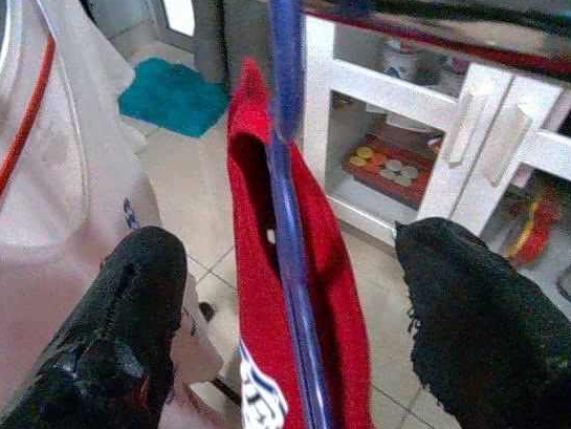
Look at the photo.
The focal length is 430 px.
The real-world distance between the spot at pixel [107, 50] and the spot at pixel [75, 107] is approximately 9.6 centimeters.
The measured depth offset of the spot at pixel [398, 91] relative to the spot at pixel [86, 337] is 69.1 centimeters.
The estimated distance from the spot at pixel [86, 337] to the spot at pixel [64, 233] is 28.1 centimeters.
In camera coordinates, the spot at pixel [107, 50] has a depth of 39.6 centimeters.
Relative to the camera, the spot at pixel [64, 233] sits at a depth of 30.9 centimeters.
